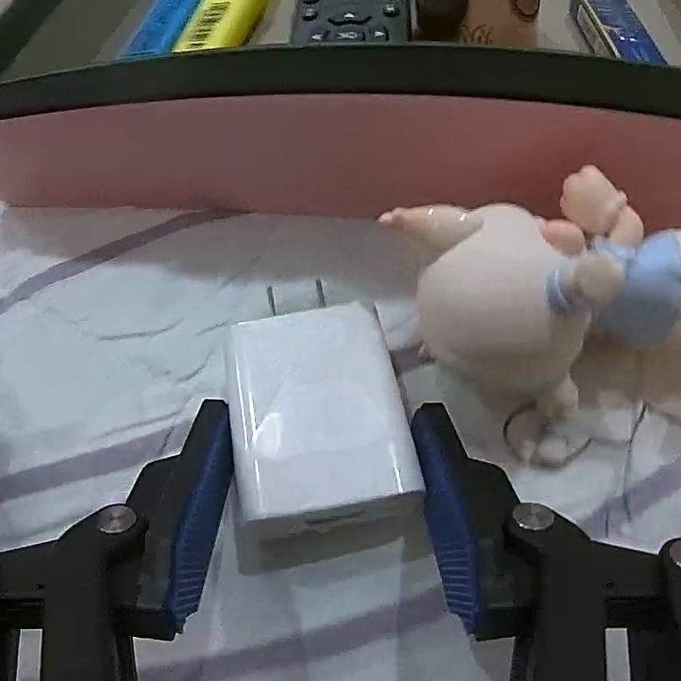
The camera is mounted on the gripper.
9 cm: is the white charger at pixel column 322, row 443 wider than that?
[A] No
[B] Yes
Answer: [A] No
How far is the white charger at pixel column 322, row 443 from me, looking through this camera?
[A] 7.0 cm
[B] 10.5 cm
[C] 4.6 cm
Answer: [B] 10.5 cm
